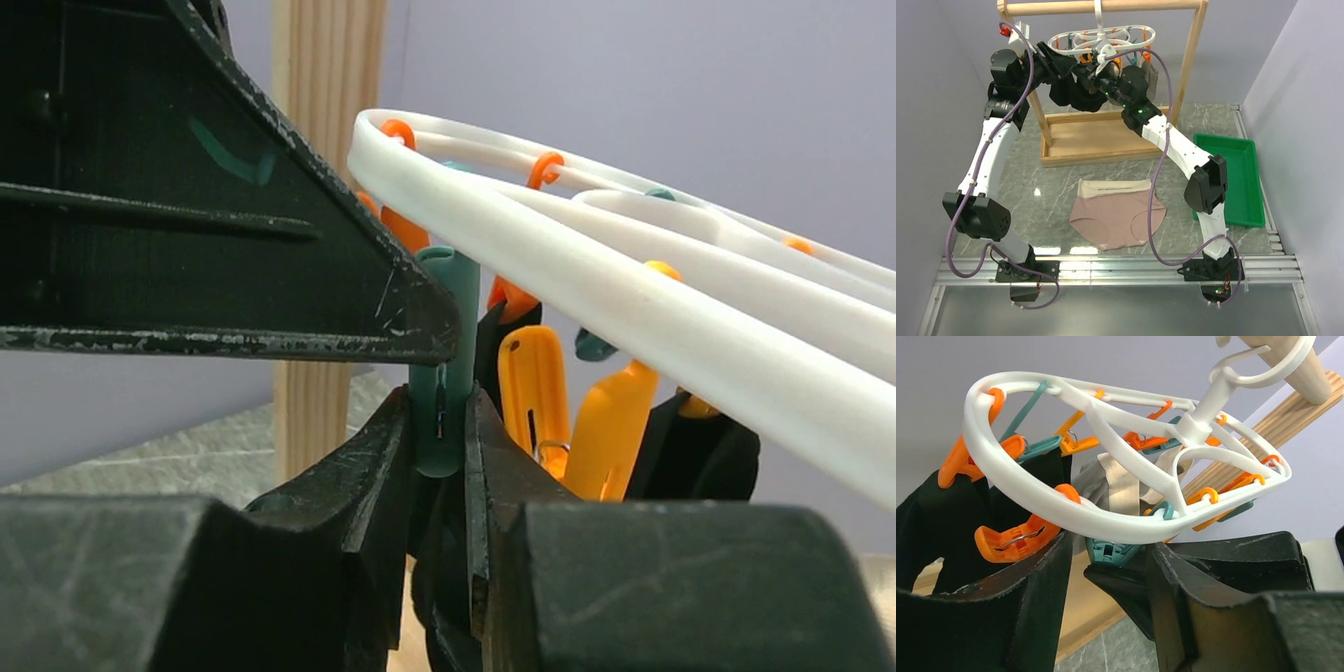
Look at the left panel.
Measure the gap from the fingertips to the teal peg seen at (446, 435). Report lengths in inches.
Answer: 0.8 inches
